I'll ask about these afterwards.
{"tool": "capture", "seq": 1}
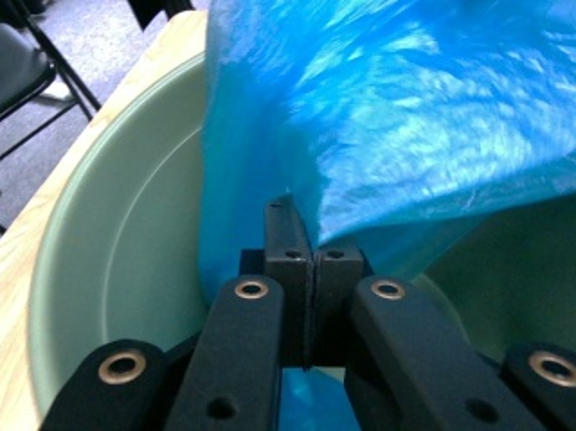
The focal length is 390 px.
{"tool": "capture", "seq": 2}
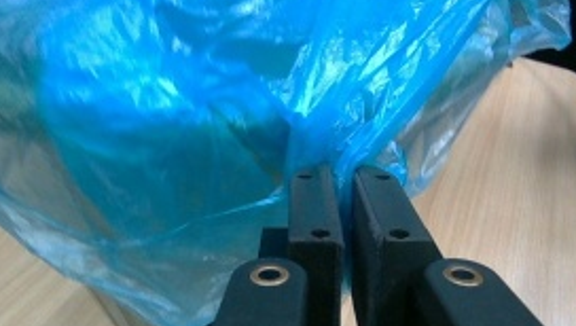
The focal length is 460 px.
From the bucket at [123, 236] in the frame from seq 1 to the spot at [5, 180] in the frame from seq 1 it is 58.9 inches.
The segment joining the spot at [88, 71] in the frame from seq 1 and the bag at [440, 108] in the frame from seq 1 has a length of 72.7 inches.
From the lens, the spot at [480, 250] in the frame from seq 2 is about 12.8 inches away.
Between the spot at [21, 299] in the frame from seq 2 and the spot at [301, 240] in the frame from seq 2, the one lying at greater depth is the spot at [21, 299] in the frame from seq 2.
